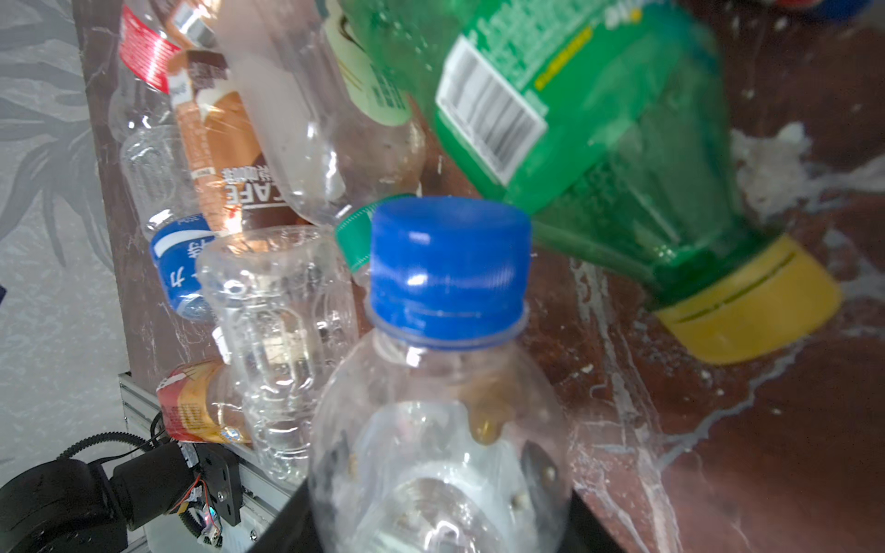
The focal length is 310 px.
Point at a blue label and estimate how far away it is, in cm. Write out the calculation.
Location: (179, 243)
Edge pixels: (174, 222), (202, 300)
Span in pixels = √((202 - 174)² + (300 - 222)²) = 83 px
Real span ≈ 5.0 cm
Distance from the camera = focal length × real span / span in pixels = 310 × 5.0 / 83 = 18.7 cm
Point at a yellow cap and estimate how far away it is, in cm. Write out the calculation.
Location: (769, 304)
Edge pixels: (731, 273), (776, 349)
Span in pixels = √((776 - 731)² + (349 - 273)²) = 88 px
Real span ≈ 1.7 cm
Distance from the camera = focal length × real span / span in pixels = 310 × 1.7 / 88 = 6.0 cm
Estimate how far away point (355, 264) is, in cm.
12.6
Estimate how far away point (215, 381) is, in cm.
20.3
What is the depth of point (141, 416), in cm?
49.9
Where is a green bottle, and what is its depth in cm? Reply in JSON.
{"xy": [569, 97], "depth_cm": 6.5}
